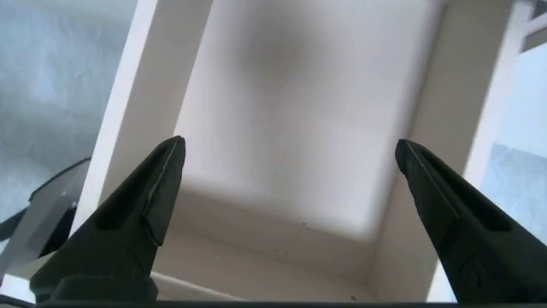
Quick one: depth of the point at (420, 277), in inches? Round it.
about 11 inches
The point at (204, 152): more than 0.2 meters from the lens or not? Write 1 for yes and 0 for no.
1
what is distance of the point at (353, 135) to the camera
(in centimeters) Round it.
about 40 centimeters
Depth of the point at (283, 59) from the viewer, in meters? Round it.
about 0.39 meters
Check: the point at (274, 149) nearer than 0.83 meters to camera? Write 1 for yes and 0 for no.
1
